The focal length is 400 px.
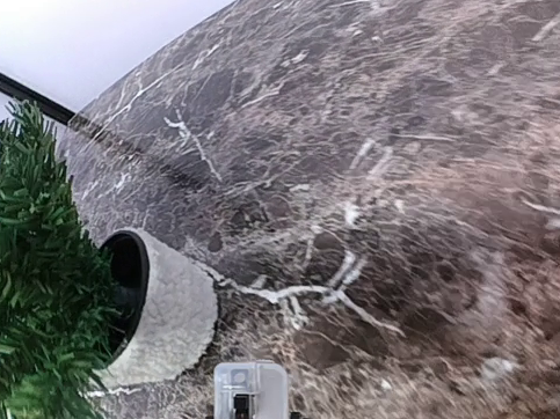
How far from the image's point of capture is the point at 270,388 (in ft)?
0.318

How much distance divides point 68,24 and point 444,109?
2.051 feet

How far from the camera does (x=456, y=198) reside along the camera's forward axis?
0.194 m

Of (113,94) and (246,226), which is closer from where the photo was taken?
(246,226)

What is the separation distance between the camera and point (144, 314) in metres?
0.221

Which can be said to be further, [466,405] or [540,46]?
[540,46]

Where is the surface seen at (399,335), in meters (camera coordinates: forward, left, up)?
(0.185, -0.060, -0.061)

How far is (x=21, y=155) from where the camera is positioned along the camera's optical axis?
0.523ft

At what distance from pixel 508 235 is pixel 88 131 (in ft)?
2.195

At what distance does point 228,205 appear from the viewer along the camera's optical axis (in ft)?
1.005

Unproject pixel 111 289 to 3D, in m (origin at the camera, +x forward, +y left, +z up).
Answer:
(0.234, 0.107, -0.051)

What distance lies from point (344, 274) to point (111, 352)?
0.147 meters

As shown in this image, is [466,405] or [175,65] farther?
[175,65]

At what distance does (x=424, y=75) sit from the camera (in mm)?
236

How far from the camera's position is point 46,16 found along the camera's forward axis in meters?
0.546

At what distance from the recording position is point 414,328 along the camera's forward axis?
181mm

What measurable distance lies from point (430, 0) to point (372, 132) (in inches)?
4.79
